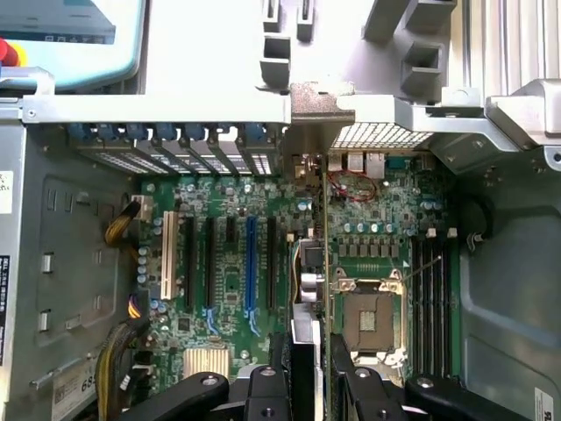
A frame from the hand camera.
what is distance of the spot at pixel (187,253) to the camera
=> The image puts the spot at pixel (187,253) at a depth of 350 mm.
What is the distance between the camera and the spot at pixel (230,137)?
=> Judging by eye, the spot at pixel (230,137) is 245 mm from the camera.
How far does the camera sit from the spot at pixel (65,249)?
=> The spot at pixel (65,249) appears at a camera distance of 249 mm.
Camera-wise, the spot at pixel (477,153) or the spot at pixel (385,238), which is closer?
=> In this photo, of the spot at pixel (477,153) and the spot at pixel (385,238), the one closer to the camera is the spot at pixel (477,153).
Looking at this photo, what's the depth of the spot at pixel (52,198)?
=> Measured from the camera, the spot at pixel (52,198) is 235 mm away.
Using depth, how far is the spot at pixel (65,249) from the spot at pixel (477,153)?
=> As the crow flies, the spot at pixel (65,249) to the spot at pixel (477,153) is 306 mm.
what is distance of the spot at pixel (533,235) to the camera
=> The spot at pixel (533,235) has a depth from the camera of 233 mm.
